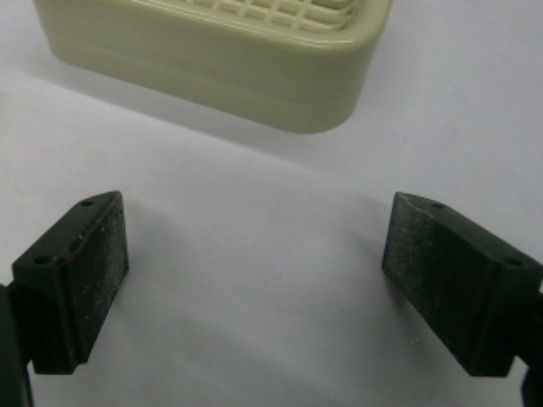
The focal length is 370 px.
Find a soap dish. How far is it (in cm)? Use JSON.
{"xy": [223, 58], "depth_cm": 11.0}
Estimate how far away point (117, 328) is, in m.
0.095
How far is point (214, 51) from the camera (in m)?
0.109
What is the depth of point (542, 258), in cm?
10.5
